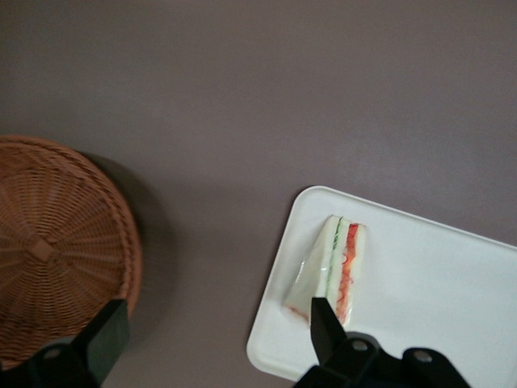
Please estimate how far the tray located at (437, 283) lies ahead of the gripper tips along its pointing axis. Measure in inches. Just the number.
9.2
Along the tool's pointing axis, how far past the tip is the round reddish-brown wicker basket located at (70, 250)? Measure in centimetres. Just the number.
24.7
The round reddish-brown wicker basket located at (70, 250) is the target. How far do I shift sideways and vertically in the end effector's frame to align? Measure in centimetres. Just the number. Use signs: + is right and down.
[-24.0, 6.0]
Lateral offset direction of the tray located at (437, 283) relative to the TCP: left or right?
right
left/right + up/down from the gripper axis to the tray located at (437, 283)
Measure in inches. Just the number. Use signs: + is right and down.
[9.7, 3.9]
